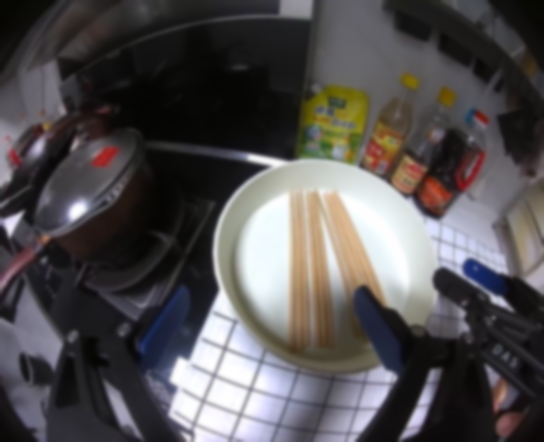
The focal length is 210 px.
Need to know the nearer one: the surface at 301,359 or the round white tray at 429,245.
The surface at 301,359.
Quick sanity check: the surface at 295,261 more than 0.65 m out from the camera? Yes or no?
No.
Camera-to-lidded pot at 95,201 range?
0.150 m.
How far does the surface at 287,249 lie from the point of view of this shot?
0.280 m.
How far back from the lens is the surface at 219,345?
0.222 m.
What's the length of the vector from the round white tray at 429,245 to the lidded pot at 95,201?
0.407 m.
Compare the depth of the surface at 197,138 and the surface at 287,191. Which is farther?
The surface at 197,138.
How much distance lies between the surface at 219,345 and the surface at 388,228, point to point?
0.307 m.
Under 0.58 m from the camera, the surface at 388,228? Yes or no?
Yes.
